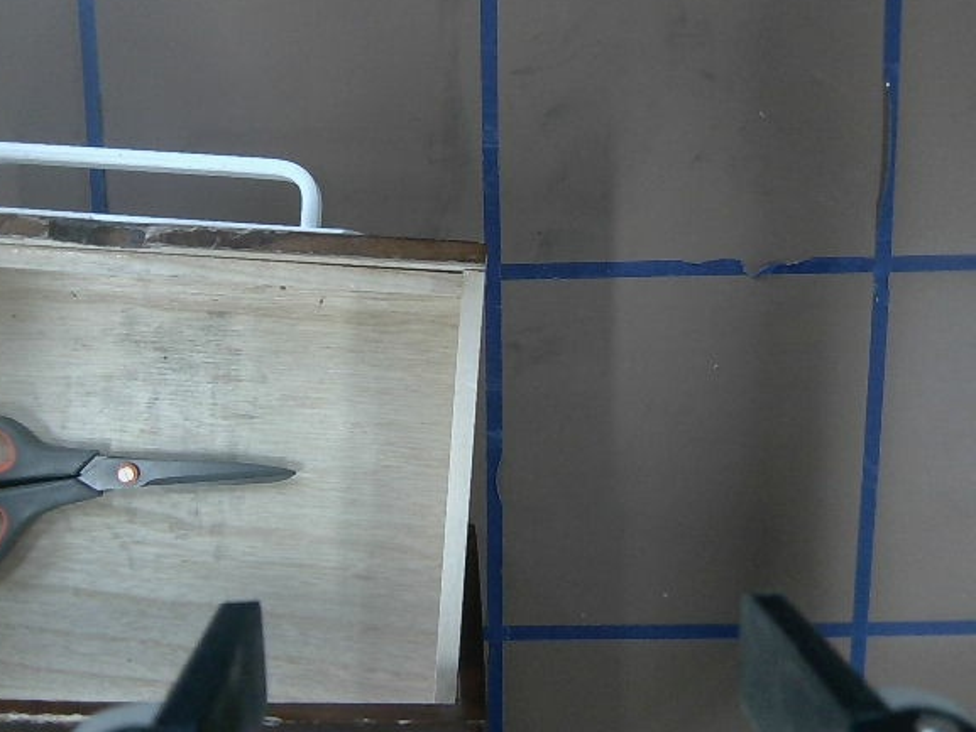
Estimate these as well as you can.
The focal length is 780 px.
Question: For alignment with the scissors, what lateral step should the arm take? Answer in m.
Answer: Left by 0.22 metres

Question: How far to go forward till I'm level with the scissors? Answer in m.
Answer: ~0.21 metres

